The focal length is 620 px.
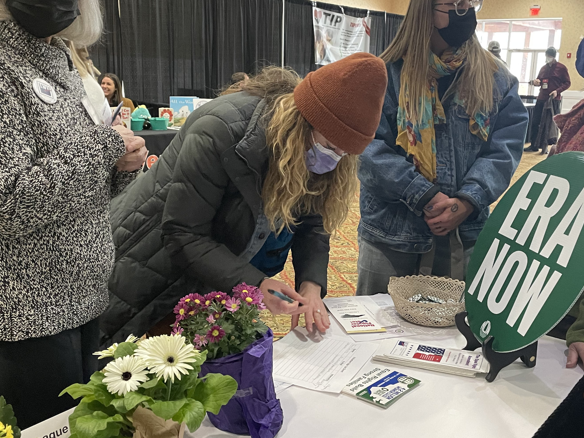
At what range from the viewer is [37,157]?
1.12m

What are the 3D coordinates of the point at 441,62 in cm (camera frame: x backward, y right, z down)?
(-180, 44, -46)

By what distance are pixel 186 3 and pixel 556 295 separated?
28.1 ft

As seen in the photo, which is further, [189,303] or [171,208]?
[171,208]

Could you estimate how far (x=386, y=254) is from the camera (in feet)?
5.99

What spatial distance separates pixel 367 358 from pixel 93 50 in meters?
7.16

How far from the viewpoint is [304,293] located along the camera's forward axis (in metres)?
1.47

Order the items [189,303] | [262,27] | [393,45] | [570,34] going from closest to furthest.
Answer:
[189,303]
[393,45]
[262,27]
[570,34]

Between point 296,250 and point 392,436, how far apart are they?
612 millimetres

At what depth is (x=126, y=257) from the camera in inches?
56.6

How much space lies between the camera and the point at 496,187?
1.75 metres

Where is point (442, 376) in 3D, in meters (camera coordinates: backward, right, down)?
(-1.24, 0.30, 0.31)

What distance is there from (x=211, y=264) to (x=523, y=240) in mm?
631

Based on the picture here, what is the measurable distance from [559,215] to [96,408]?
2.78 ft

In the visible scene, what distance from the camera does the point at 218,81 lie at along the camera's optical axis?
9.66 m

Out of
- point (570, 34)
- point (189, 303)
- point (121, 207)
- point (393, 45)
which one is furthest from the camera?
point (570, 34)

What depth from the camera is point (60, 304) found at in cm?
119

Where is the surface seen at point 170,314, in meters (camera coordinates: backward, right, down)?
(-1.50, -0.29, 0.23)

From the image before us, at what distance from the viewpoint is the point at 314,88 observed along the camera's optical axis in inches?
49.0

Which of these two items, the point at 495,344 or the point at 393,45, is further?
the point at 393,45

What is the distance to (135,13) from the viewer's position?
811cm

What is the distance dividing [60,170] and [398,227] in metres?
1.01

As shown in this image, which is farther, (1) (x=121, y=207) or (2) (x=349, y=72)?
(1) (x=121, y=207)
